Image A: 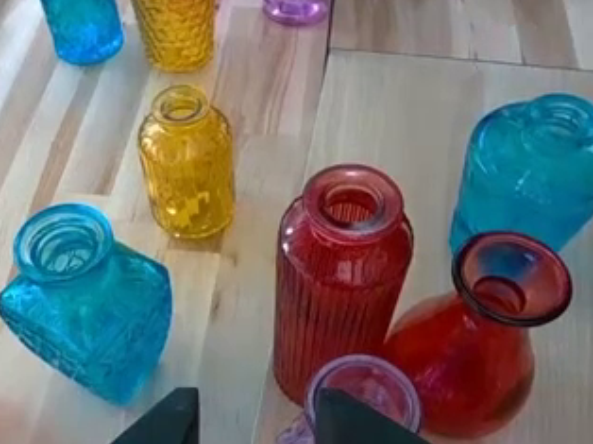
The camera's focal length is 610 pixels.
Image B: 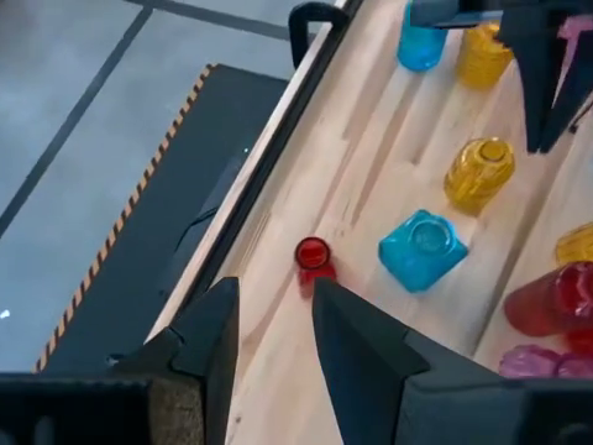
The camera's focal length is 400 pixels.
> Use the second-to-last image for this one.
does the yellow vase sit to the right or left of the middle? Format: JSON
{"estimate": "left"}
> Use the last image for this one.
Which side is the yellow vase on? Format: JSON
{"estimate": "right"}
